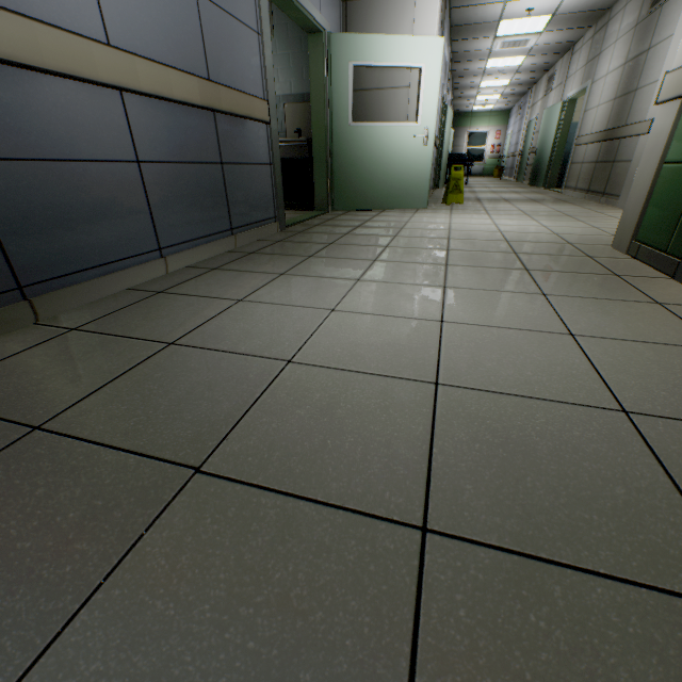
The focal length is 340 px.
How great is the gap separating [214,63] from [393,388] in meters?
2.75

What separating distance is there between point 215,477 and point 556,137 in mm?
11631

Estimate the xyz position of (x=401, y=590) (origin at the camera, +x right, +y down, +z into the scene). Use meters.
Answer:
(0.10, 0.40, 0.54)

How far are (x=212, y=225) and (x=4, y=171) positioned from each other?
1318 mm

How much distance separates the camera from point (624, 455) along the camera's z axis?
2.60ft

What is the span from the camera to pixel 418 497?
700 mm

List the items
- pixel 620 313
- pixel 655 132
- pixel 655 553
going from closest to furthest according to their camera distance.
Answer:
pixel 655 553, pixel 620 313, pixel 655 132

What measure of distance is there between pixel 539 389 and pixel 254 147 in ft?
10.0

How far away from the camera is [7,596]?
544mm

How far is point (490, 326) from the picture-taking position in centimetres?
144

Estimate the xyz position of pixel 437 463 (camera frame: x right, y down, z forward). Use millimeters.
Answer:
(220, 279, 779)

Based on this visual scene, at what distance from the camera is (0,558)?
1.96ft

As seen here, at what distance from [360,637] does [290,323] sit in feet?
3.75

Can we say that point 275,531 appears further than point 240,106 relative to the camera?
No

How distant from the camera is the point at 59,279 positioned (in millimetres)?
1611

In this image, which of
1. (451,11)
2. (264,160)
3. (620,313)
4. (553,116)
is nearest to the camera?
(620,313)

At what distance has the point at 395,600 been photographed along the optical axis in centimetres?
53

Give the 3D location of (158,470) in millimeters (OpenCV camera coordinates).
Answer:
(-412, 292, 768)

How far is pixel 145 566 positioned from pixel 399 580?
0.43m

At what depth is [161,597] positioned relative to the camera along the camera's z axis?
0.54m

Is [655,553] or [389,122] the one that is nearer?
[655,553]

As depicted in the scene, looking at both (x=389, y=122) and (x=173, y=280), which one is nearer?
(x=173, y=280)

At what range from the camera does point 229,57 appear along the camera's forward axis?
8.44 feet
